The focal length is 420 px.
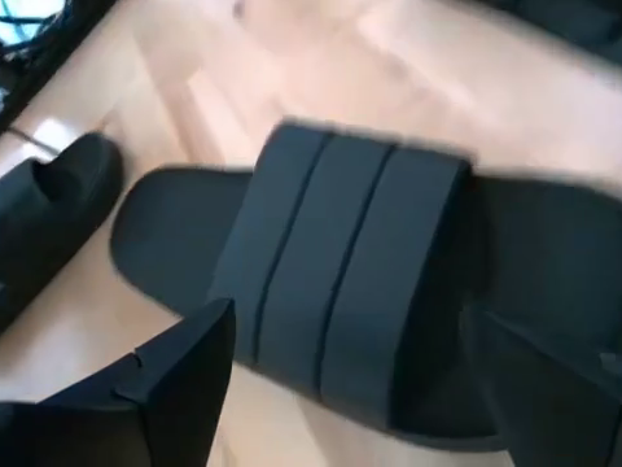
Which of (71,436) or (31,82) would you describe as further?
(31,82)

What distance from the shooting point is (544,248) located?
0.484ft

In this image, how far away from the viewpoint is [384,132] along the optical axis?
21.5 centimetres

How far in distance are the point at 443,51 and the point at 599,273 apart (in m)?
0.133

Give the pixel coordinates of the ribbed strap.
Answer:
(342,271)

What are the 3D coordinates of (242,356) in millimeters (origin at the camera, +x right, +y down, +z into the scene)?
(-26, 47, 160)

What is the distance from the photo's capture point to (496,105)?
0.605 feet

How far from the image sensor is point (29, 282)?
32.7 centimetres

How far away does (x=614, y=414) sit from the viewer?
59mm

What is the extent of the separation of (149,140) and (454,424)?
315 mm

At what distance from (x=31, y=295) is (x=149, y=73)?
0.227m

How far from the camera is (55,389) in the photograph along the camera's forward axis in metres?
0.282

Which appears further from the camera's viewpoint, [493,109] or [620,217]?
[493,109]

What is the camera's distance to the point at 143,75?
1.351 feet

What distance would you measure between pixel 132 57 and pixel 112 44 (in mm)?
73

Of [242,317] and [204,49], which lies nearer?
[242,317]

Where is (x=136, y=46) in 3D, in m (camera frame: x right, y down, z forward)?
(-0.188, -0.201, 0.449)

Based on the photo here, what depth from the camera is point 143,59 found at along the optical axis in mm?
427
